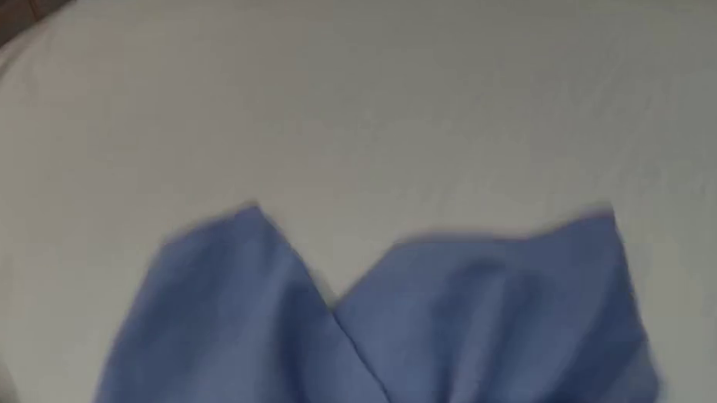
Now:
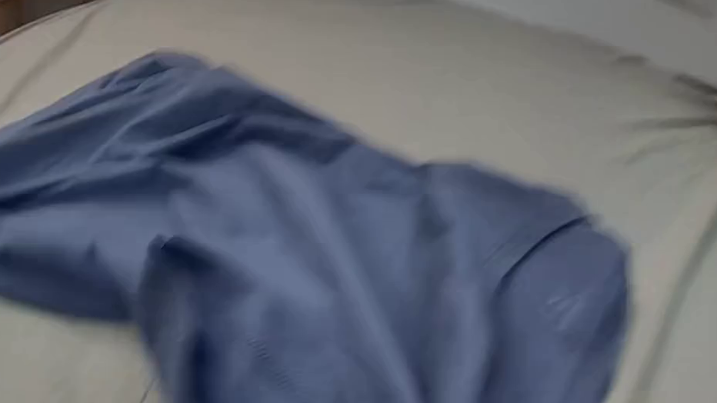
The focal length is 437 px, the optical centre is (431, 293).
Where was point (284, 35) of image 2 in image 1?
[201, 37]
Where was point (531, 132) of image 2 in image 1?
[669, 213]
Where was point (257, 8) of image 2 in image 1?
out of view
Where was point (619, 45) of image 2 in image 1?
out of view
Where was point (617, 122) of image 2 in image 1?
out of view
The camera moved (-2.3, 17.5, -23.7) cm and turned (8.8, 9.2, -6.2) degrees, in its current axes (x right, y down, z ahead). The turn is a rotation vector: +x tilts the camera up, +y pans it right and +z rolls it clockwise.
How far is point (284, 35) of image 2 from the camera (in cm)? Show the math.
Match in image 1: (201, 37)
Lens distortion: too large to triangulate
Depth by eye ≈ 57.0 cm
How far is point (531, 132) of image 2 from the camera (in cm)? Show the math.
Match in image 1: (669, 213)
Lens distortion: too large to triangulate
Depth by eye ≈ 44.0 cm
